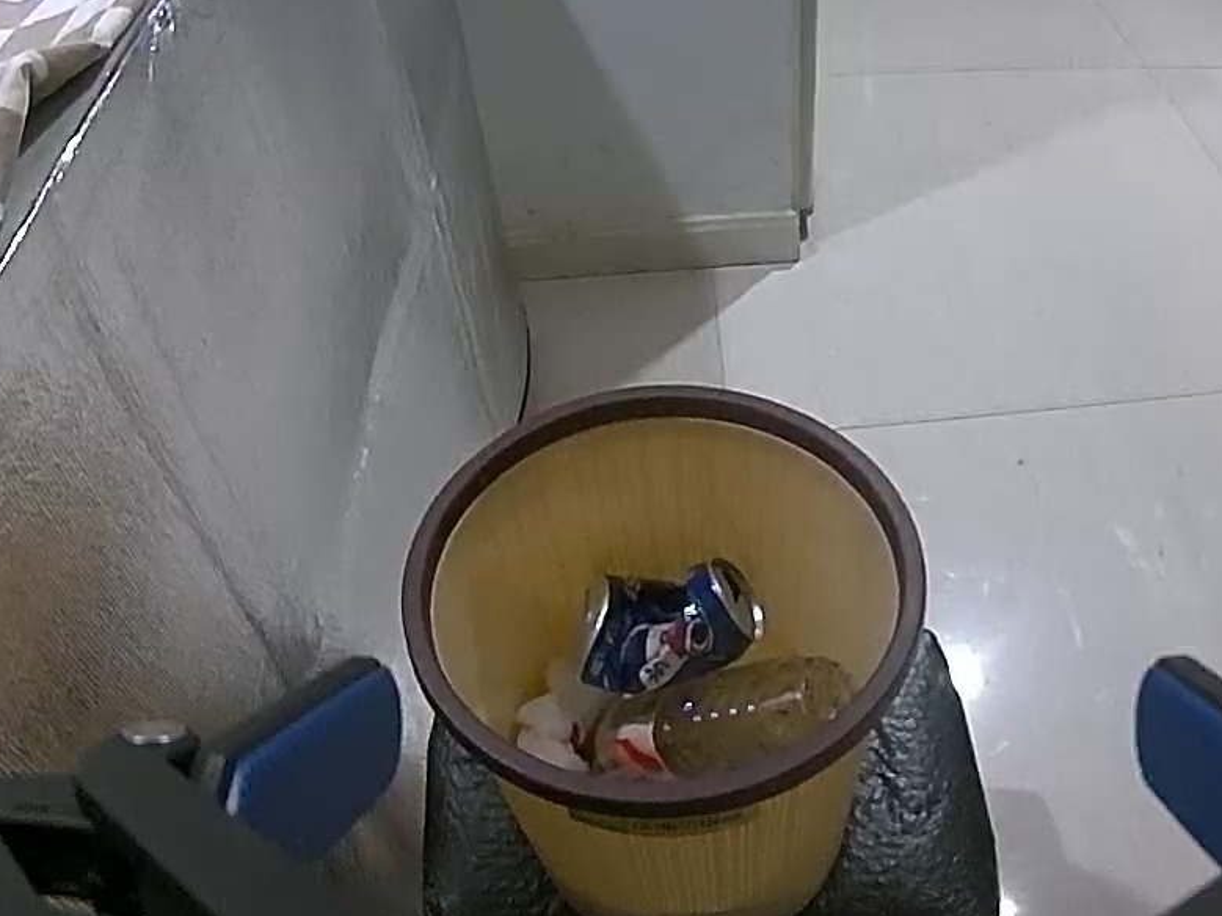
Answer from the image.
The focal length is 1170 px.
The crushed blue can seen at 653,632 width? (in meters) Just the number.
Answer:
0.059
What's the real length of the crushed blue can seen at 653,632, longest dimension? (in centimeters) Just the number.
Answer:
10.6
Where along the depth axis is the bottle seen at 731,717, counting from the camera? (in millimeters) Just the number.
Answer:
638
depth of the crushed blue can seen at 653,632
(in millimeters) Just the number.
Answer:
654
